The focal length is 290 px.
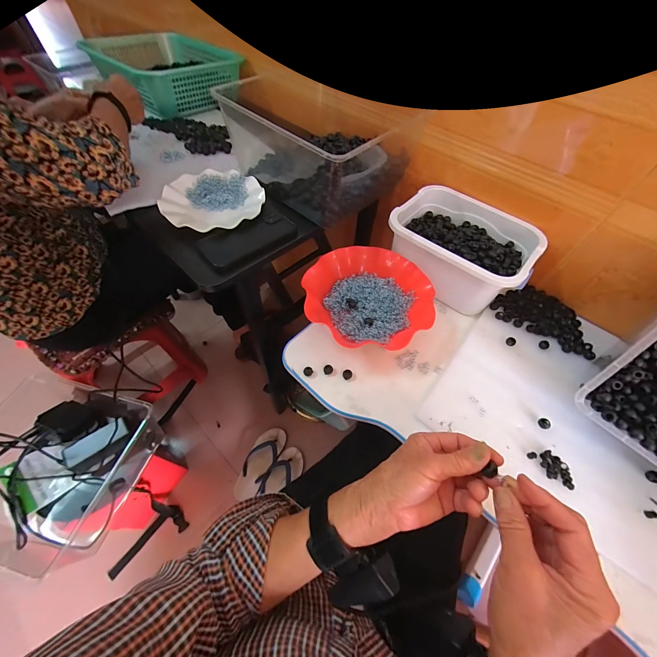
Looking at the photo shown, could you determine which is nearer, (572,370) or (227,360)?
(572,370)

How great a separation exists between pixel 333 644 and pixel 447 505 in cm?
17.2

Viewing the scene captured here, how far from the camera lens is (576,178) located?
1.511 feet

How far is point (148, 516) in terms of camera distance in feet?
3.013

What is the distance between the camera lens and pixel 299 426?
106.4cm

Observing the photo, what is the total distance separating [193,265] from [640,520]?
723 millimetres

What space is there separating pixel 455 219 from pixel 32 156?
27.04 inches

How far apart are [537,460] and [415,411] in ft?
0.575

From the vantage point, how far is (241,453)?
1.037 meters

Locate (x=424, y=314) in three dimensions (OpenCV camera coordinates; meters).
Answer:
(0.166, -0.023, 0.494)

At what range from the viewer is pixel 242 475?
3.123 ft

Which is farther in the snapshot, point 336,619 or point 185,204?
point 185,204

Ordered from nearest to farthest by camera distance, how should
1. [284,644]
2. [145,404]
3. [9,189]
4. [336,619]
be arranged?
1. [284,644]
2. [336,619]
3. [9,189]
4. [145,404]

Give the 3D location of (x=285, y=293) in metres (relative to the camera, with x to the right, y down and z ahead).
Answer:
(-0.103, -0.085, 0.694)

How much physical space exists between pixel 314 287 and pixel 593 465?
489 mm

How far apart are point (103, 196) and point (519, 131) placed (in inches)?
26.11

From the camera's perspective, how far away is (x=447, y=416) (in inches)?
17.34

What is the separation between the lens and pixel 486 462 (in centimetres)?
27.0

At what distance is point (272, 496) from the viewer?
0.371 metres

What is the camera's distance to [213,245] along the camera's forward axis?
0.477m

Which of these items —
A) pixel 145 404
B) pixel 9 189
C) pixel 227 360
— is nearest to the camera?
pixel 9 189

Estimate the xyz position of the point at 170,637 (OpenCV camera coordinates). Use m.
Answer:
(-0.121, 0.235, 0.218)

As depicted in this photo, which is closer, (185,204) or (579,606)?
(579,606)
